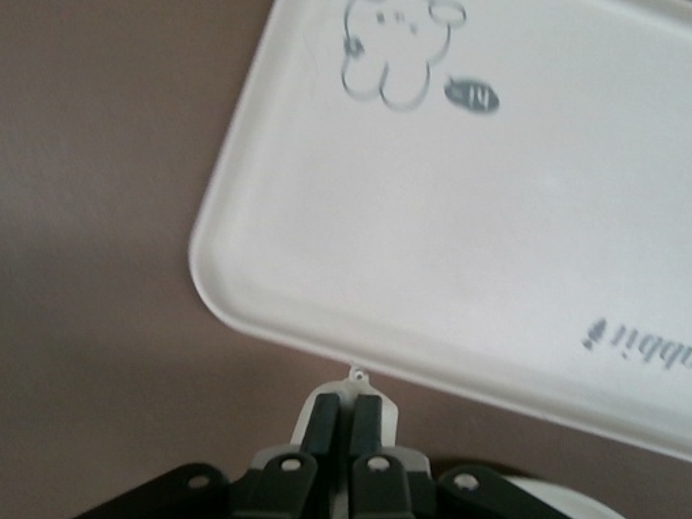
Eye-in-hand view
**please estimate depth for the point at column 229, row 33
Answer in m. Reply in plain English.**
The camera depth at the point at column 229, row 33 is 0.254 m.

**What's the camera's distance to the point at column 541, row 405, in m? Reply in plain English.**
The z-distance from the camera to the point at column 541, row 405 is 0.244 m.

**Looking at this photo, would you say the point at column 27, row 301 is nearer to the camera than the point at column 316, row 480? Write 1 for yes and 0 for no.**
0

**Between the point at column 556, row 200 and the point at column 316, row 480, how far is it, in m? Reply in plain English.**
The point at column 556, row 200 lies at a distance from the point at column 316, row 480 of about 0.187 m.

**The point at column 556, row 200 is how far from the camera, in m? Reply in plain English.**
The point at column 556, row 200 is at a depth of 0.251 m.

